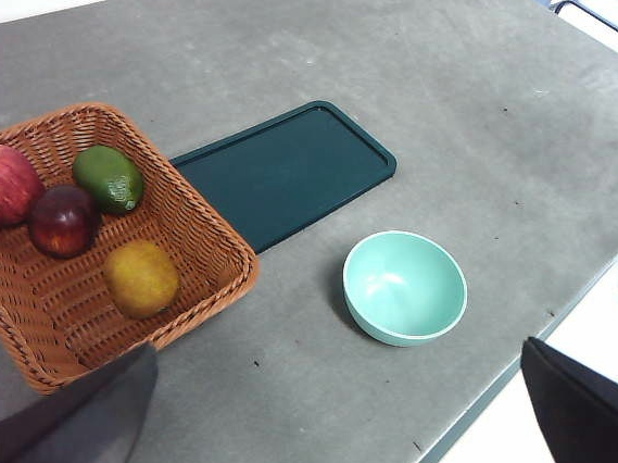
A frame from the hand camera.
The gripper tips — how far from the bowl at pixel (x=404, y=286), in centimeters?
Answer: Roughly 40.4 centimeters.
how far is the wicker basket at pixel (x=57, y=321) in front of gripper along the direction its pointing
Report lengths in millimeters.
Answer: Roughly 275 millimeters.
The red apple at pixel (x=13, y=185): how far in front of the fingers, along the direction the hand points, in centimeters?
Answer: Roughly 32.8 centimeters.
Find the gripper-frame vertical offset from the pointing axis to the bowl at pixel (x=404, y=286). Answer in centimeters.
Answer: Down: 16.2 centimeters.
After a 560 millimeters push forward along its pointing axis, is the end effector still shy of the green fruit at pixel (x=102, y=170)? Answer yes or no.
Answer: No.
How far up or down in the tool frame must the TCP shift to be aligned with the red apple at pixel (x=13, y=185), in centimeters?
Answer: Down: 4.3 centimeters.
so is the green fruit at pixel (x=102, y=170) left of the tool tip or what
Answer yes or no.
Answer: Yes.
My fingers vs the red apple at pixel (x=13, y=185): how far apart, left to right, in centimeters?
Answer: Left: 29.6 centimeters.
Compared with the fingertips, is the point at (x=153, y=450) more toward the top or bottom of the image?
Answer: Bottom.
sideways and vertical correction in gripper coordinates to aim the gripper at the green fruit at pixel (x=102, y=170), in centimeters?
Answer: Left: 23.1 centimeters and down: 3.7 centimeters.
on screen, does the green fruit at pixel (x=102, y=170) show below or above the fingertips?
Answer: Above.
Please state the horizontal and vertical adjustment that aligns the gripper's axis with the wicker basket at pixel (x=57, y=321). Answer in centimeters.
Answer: Left: 25.0 centimeters and down: 15.1 centimeters.
